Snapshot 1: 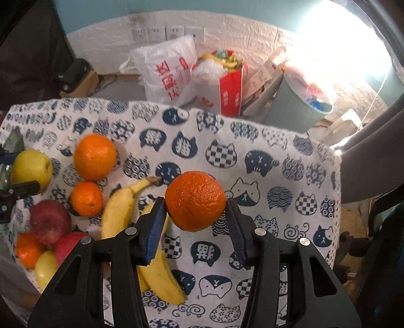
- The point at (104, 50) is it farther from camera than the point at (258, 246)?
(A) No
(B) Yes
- (B)
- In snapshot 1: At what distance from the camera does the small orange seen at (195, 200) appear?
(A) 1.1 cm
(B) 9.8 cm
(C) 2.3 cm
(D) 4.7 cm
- (B)
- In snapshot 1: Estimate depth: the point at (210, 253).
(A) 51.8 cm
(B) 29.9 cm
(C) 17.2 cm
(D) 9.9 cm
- (C)
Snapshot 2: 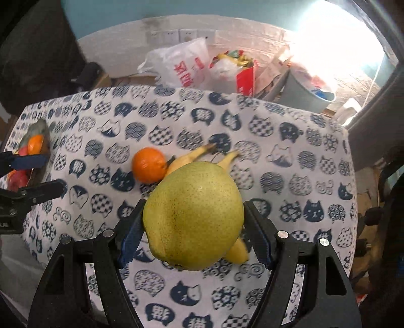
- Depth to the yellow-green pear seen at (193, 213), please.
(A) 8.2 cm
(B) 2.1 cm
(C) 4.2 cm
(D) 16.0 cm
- (A)
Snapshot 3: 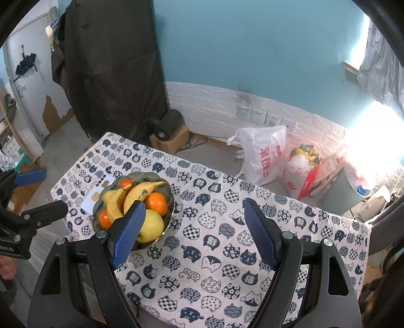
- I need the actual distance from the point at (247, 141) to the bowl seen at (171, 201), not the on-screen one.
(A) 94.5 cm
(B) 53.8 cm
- (B)
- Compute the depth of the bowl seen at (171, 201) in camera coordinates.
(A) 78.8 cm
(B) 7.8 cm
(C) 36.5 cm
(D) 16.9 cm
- (C)
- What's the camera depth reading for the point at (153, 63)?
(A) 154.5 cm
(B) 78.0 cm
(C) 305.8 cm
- (B)
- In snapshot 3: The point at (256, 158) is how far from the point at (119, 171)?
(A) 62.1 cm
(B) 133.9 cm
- (A)
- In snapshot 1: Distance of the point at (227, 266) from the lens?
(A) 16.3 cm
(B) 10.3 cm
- (A)
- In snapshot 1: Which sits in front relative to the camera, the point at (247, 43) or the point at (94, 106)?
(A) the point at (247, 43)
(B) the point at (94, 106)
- (B)
